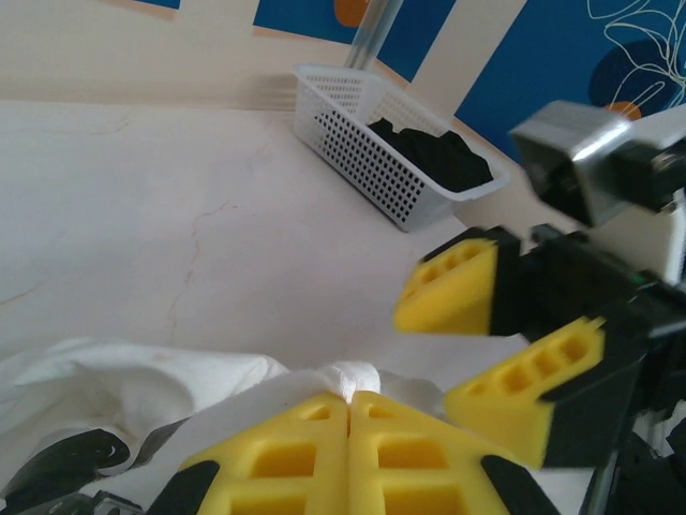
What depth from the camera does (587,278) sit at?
0.185 m

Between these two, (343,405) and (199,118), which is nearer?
(343,405)

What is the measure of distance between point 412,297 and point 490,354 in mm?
342

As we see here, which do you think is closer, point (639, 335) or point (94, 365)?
point (639, 335)

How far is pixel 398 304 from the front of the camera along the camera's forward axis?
0.217 m

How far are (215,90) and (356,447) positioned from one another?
704 millimetres

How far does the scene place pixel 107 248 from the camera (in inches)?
15.08

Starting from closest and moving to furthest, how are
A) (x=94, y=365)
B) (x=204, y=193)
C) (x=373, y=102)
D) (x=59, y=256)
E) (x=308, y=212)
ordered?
1. (x=94, y=365)
2. (x=59, y=256)
3. (x=204, y=193)
4. (x=308, y=212)
5. (x=373, y=102)

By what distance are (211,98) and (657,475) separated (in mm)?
744

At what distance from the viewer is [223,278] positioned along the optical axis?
41.8 centimetres

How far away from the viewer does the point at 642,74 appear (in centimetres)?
59.1

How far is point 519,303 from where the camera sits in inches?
9.07

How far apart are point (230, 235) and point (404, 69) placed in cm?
54.2

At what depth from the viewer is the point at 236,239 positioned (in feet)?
1.530

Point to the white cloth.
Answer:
[359,378]

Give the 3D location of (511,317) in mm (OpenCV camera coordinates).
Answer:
(93, 33, 233)

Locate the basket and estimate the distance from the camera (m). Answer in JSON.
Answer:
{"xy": [359, 140], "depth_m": 0.609}

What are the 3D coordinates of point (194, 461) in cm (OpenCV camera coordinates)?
(-2.3, 3.1, 6.4)

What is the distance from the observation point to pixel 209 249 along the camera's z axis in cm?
43.9
